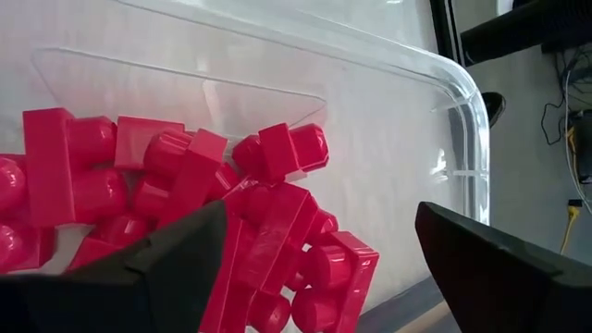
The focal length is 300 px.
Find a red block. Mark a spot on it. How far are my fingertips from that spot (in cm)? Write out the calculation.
Where the fingertips would meet: at (323, 218), depth ~ 10.9 cm
Red block: at (327, 304), depth ~ 18.3 cm
Forward = object depth - fingertip depth = 18.3 - 10.9 = 7.4 cm
Right of the fingertips ~ 1.0 cm
Down from the fingertips ~ 6.6 cm
Straight-line distance = sqrt(forward**2 + right**2 + down**2) = sqrt(7.4**2 + 1.0**2 + 6.6**2) = 10.0 cm
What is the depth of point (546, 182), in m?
2.067
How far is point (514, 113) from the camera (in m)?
1.910
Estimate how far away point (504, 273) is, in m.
0.070
